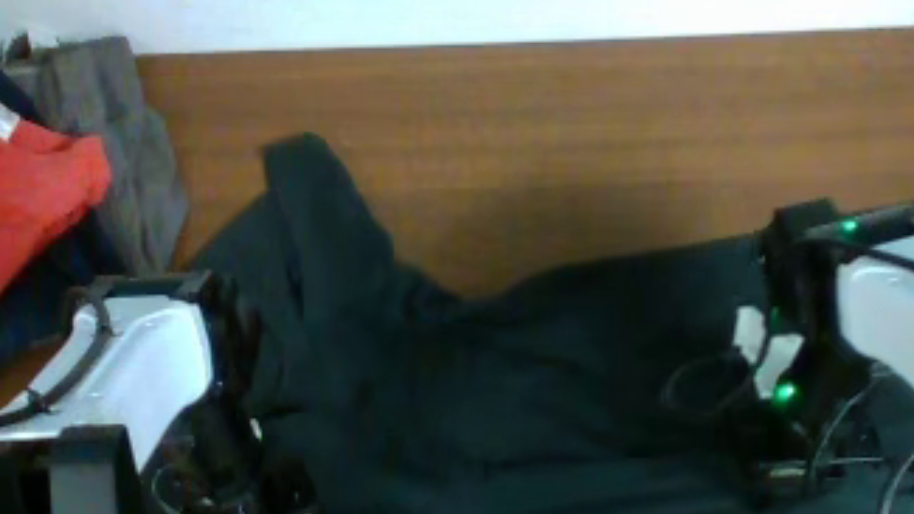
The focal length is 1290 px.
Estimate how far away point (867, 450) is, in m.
0.872
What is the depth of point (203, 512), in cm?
81.8
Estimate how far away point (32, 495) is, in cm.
55.5
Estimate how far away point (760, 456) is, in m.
0.845
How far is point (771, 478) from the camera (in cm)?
85.2
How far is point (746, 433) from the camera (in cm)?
85.5
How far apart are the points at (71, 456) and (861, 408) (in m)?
0.490
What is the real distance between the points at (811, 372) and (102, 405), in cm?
43.0
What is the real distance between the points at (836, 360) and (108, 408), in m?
0.428
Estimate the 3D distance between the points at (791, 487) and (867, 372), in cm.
11.3
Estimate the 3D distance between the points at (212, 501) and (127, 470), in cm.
27.7
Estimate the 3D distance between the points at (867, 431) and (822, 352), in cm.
11.3
